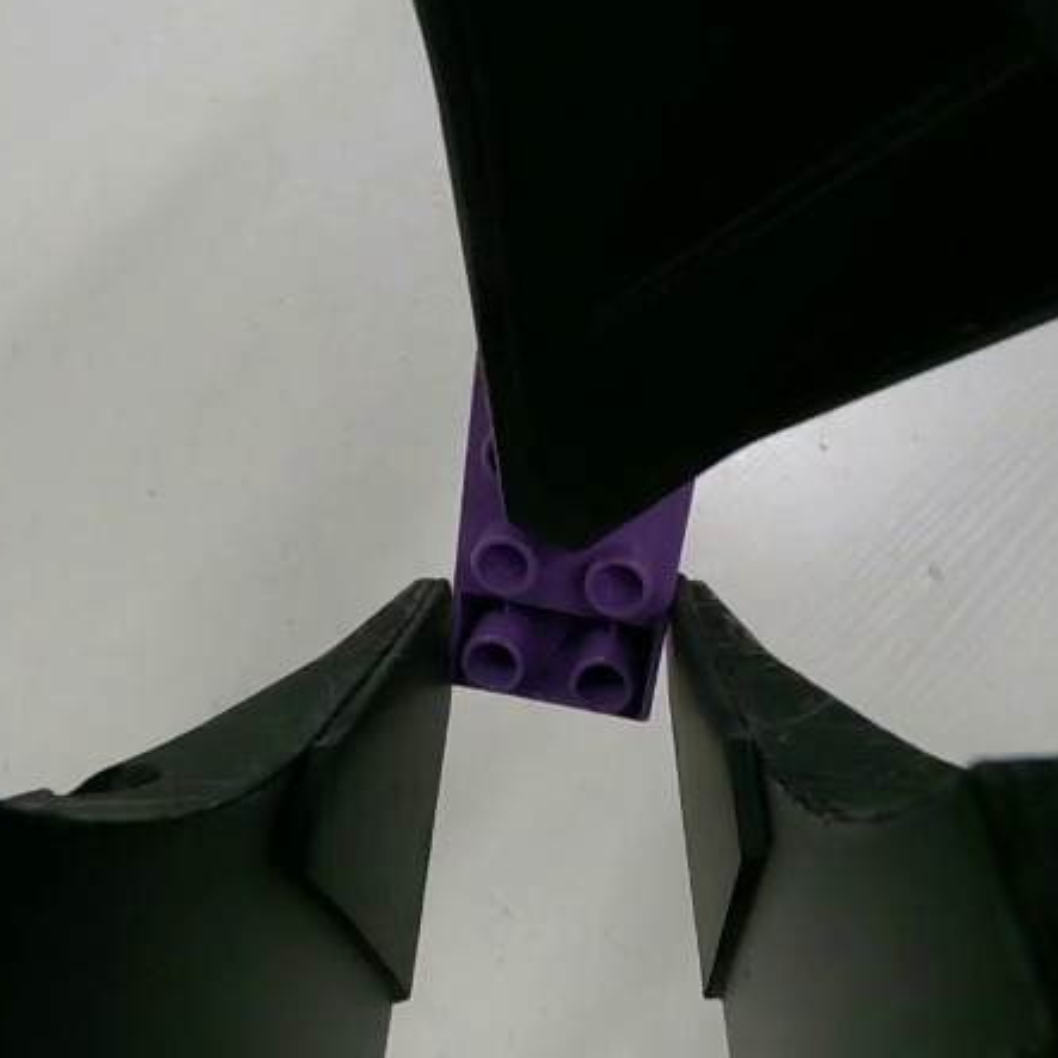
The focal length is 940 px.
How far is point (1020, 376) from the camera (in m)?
0.340
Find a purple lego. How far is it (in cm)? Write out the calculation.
Location: (555, 626)
Endpoints: (462, 530), (676, 570)
Apparent span = √((676 − 462)² + (570 − 530)²) = 218 px
Real span ≈ 3.1 cm
Depth = focal length × real span ÷ apparent span = 940 × 3.1 ÷ 218 = 13.4 cm
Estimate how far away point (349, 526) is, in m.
0.368
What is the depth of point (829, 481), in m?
0.343
